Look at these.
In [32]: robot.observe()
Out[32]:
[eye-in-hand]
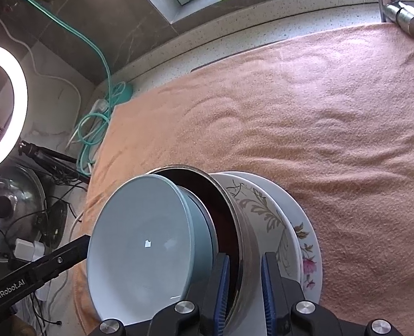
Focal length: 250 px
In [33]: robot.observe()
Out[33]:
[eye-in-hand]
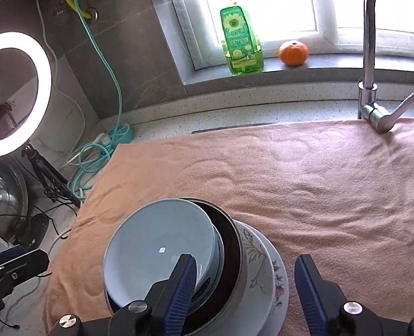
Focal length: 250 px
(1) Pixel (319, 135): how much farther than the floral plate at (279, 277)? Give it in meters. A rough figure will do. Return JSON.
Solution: {"answer_m": 0.18}
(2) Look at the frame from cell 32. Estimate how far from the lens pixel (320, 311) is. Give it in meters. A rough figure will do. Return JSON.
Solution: {"answer_m": 0.07}
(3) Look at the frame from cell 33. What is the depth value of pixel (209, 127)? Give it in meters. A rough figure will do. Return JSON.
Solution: {"answer_m": 0.61}
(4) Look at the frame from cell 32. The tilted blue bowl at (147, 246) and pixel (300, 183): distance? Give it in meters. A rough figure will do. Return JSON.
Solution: {"answer_m": 0.15}
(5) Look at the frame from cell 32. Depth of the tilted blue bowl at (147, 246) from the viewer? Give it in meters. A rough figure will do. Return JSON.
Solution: {"answer_m": 0.16}
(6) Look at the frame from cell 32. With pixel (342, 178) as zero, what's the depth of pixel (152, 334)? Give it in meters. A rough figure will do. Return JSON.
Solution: {"answer_m": -0.14}
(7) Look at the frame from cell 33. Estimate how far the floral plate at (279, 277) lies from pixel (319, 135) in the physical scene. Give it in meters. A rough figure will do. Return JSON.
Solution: {"answer_m": 0.28}
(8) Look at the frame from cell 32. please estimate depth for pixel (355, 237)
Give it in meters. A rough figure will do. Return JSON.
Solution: {"answer_m": 0.18}
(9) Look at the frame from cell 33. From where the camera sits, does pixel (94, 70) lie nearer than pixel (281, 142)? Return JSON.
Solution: {"answer": false}
